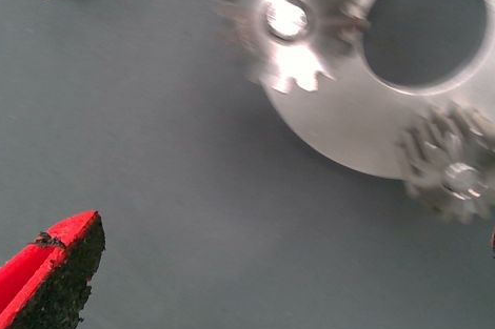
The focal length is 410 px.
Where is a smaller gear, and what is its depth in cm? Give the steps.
Pixel: (293, 16)
Endpoints: (233, 23), (364, 19)
Apparent size = √((364 − 233)² + (23 − 19)²) = 131 px
Actual size ≈ 4.2 cm
Distance from the camera = focal length × actual size / apparent size = 410 × 4.2 / 131 = 13.1 cm
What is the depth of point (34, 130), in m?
0.21
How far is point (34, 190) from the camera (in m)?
0.23
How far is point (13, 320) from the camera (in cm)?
6.3
